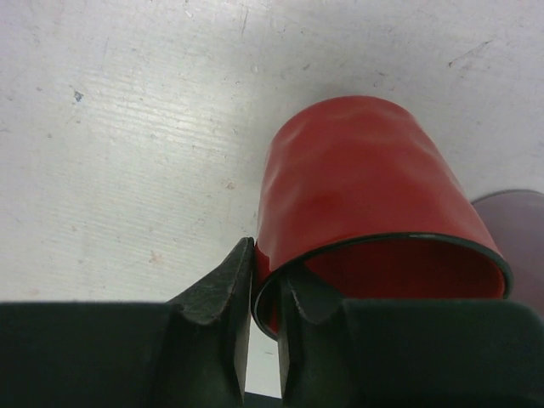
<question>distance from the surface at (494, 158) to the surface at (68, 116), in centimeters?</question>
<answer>23.2 cm.</answer>
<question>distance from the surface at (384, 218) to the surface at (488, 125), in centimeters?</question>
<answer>11.7 cm.</answer>
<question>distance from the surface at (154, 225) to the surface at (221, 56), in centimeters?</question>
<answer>10.9 cm.</answer>
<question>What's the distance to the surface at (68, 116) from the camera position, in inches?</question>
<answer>6.9 in.</answer>
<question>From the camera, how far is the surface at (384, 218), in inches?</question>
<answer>4.0 in.</answer>
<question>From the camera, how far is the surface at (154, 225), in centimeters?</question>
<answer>20.8 cm.</answer>
